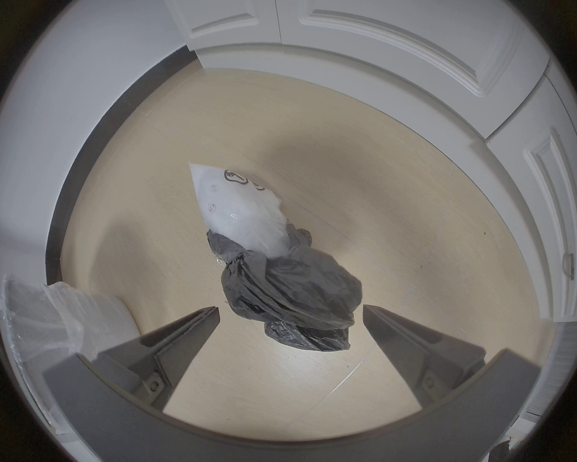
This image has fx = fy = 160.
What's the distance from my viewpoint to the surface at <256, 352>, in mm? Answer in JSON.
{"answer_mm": 164}
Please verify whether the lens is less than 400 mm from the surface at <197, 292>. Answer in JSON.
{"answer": true}
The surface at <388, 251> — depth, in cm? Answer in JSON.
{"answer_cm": 17.8}
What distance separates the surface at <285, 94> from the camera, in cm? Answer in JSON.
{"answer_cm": 25.8}
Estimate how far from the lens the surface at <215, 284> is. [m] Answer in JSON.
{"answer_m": 0.188}
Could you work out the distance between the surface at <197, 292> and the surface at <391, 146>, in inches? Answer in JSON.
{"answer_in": 14.7}
